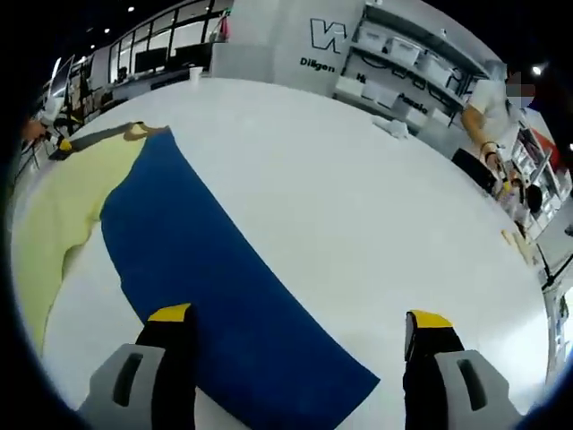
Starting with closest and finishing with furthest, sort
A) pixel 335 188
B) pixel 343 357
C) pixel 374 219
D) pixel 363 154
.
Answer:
pixel 343 357, pixel 374 219, pixel 335 188, pixel 363 154

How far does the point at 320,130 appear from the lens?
0.381 meters

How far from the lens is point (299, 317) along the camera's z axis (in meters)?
0.126

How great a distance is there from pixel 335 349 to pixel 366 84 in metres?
2.211

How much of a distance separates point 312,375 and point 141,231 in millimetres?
185

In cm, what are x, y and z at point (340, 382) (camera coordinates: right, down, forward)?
(3.1, 11.0, 9.5)

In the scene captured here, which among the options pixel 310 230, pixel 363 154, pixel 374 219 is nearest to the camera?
pixel 310 230

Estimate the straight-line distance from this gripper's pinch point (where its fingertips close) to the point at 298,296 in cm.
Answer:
1.6

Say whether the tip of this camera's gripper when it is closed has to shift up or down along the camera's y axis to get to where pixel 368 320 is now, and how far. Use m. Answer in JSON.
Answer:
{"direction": "down", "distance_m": 0.024}

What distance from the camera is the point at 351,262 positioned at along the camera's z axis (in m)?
0.172

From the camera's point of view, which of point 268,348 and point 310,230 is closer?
point 268,348

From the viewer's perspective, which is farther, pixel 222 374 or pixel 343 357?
pixel 343 357

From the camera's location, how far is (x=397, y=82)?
1577mm

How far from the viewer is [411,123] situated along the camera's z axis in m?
1.458

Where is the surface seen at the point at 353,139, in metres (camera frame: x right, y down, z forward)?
(0.130, -0.196, 0.393)

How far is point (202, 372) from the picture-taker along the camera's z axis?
81 mm

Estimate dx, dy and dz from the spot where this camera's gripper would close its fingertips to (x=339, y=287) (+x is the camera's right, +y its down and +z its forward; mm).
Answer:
(25, -2, 25)

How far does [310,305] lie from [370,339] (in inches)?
2.33

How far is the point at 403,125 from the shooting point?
1.772 ft

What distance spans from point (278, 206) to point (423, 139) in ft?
5.749

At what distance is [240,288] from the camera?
12.9 cm

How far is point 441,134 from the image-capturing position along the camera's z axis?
1.189 meters

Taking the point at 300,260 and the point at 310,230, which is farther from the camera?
the point at 310,230

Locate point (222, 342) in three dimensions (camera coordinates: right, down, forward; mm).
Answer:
(-48, 77, 100)

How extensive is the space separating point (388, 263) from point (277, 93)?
677mm

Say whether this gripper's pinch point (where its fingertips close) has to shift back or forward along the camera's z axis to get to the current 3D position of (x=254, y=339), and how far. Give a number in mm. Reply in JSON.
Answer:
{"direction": "back", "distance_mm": 20}

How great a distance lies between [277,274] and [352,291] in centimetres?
6.5
